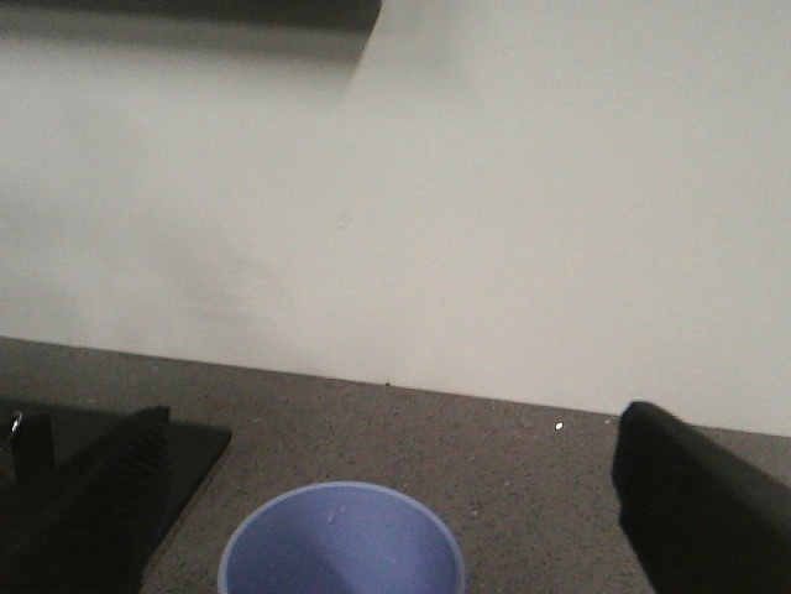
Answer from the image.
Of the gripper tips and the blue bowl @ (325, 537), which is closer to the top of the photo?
The gripper tips are nearer the top of the photo than the blue bowl @ (325, 537).
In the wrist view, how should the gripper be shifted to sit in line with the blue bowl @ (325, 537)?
Approximately 30 mm left and 116 mm down.
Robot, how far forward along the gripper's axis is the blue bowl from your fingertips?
101 mm in the pointing direction.
